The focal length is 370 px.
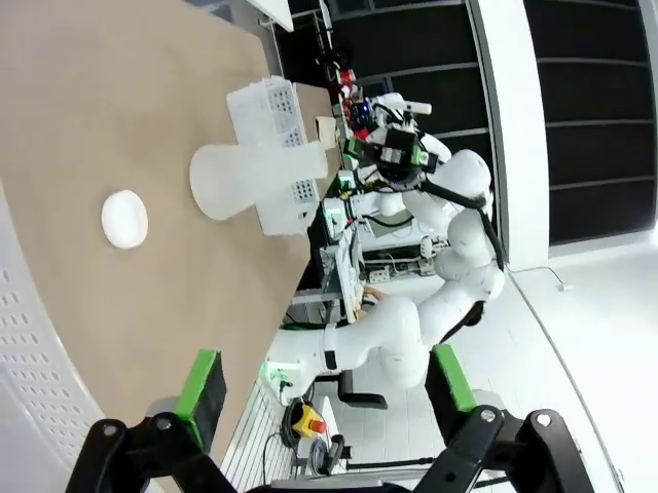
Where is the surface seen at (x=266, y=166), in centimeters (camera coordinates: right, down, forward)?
(-7.4, -10.4, 44.0)

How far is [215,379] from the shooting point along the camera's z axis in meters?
0.13

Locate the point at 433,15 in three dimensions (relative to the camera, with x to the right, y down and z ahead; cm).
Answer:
(118.8, -267.5, 349.2)

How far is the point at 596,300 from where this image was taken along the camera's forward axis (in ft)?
10.90

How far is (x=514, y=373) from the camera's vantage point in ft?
9.64

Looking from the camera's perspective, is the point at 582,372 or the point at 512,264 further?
the point at 512,264

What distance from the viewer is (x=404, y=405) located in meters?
3.02

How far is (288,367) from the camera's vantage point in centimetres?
88.3

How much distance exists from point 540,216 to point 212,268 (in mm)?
4592

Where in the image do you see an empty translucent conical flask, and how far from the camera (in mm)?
(258, 180), 445 mm

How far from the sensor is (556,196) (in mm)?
3977

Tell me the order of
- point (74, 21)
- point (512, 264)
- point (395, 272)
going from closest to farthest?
1. point (74, 21)
2. point (512, 264)
3. point (395, 272)

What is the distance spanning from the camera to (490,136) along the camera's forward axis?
13.013 feet

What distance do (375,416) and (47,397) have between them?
3.16m

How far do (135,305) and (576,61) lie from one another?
470.5cm

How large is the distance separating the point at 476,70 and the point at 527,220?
6.297ft

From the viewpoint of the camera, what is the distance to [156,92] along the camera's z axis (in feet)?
1.24

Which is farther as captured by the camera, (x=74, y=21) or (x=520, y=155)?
(x=520, y=155)

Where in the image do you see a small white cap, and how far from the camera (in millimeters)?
[124, 218], 303 millimeters
